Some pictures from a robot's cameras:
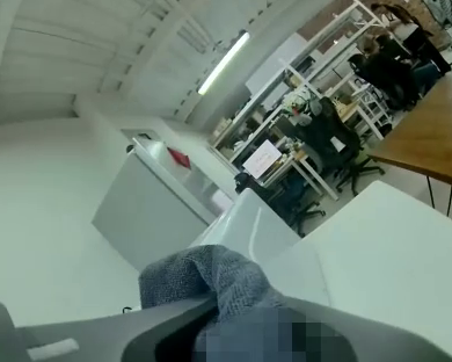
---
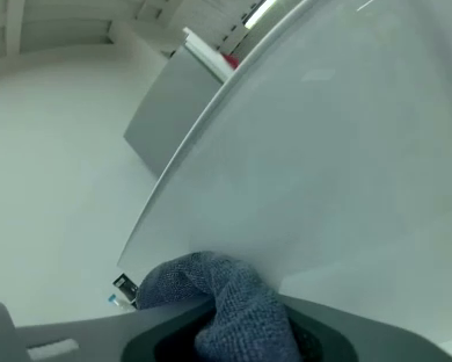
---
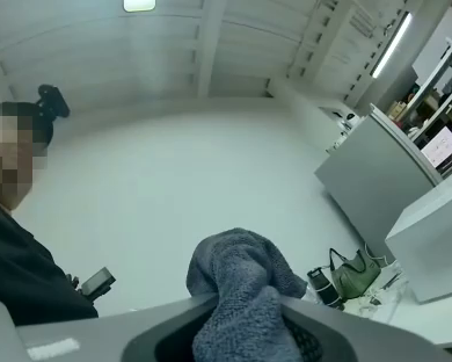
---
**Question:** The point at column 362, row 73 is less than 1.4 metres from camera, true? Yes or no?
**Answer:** no

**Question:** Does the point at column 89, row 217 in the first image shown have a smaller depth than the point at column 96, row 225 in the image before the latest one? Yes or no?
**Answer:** no

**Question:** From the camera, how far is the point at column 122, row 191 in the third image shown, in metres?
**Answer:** around 0.92 metres

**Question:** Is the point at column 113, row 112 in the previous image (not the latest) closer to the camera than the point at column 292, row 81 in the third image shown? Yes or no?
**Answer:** yes

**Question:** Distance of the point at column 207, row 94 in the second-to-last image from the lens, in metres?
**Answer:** around 0.63 metres

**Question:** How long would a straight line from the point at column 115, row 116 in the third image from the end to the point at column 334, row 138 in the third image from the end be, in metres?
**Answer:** around 2.21 metres

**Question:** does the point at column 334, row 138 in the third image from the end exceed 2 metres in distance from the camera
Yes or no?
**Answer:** no

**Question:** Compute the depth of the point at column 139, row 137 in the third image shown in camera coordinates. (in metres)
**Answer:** around 1.23 metres

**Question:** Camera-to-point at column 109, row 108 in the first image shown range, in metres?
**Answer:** around 1.66 metres

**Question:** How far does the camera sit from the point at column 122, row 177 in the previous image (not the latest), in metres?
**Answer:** around 0.85 metres

